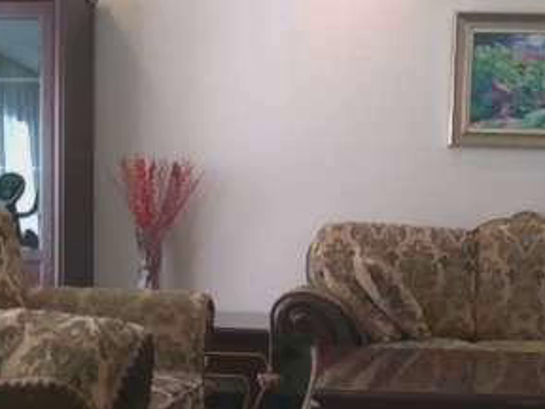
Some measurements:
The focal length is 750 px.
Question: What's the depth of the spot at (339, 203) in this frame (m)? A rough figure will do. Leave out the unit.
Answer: 3.8

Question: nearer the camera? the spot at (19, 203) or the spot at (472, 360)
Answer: spot at (472, 360)

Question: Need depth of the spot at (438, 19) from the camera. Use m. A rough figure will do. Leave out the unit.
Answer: 3.8

